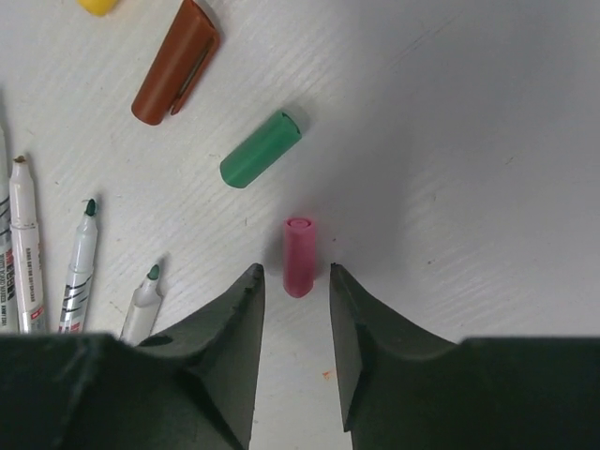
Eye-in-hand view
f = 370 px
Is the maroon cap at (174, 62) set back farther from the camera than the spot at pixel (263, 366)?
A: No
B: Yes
A
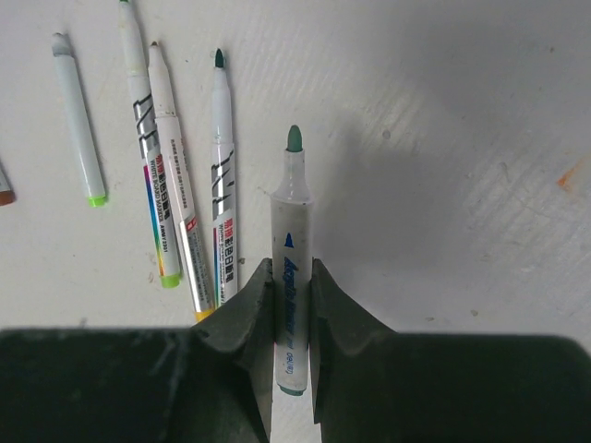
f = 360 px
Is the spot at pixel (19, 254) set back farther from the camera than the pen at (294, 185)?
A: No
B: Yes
B
